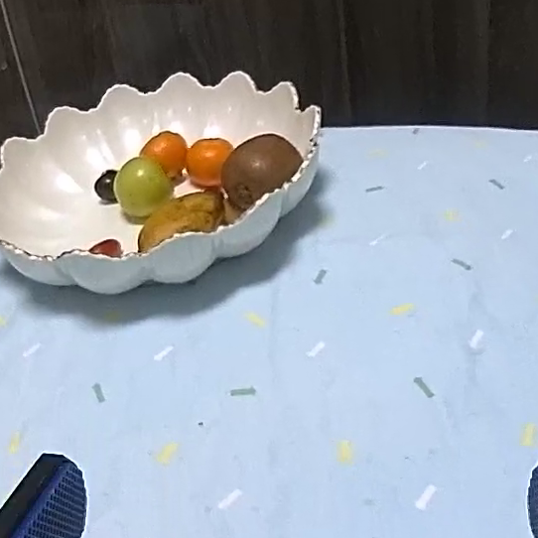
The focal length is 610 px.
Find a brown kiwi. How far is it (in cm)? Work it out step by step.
Location: (266, 161)
Edges: (223, 190), (291, 144)
Apparent span = sqrt((291 - 223)**2 + (190 - 144)**2) = 82 px
Real span ~ 5.8 cm
Depth = focal length * real span / apparent span = 610 * 5.8 / 82 = 43.1 cm
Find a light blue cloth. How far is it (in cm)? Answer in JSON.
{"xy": [459, 309], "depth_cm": 37.7}
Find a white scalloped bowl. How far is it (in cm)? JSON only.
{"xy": [40, 210], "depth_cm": 48.8}
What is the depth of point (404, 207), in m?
0.470
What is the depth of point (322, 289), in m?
0.408
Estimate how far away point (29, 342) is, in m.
0.389
